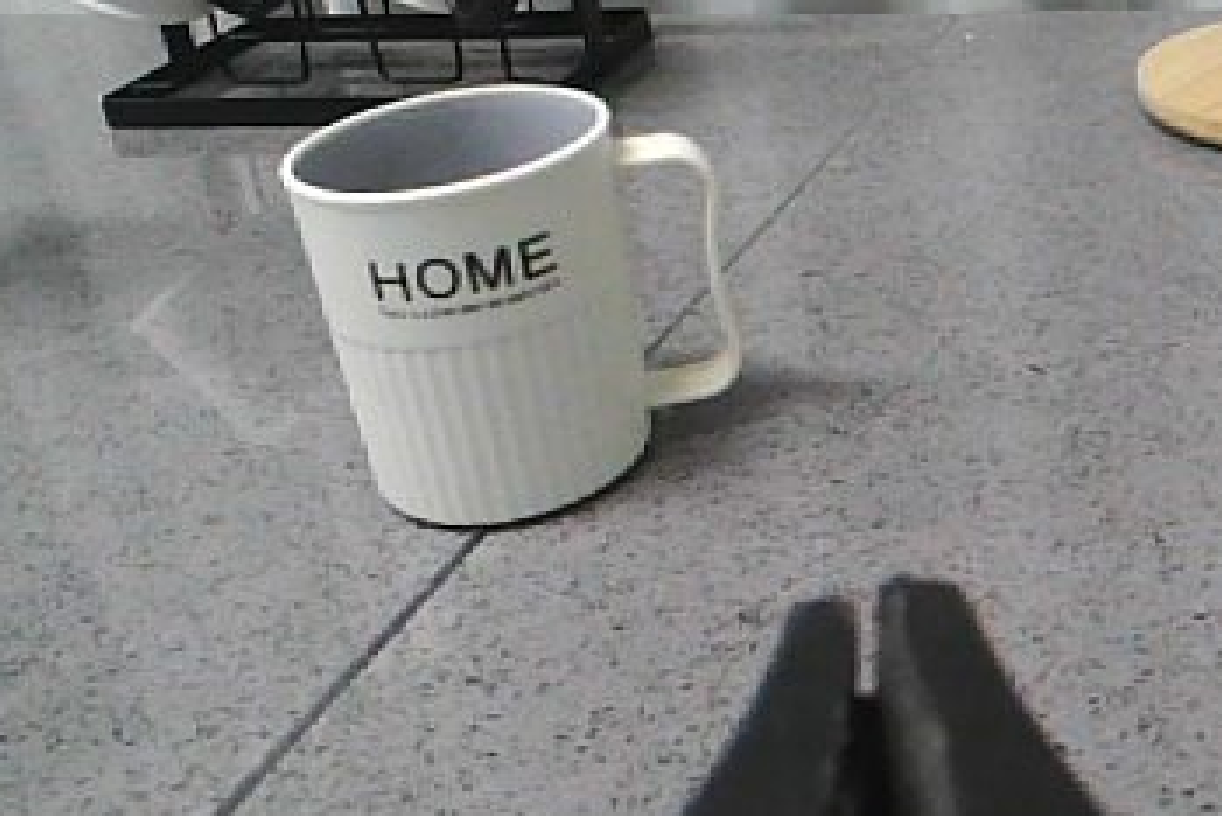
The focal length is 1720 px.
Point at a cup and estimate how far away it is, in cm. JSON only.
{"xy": [456, 215], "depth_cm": 41.0}
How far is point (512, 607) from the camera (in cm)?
41.7
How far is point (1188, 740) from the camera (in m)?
0.351
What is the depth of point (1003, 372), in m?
0.501
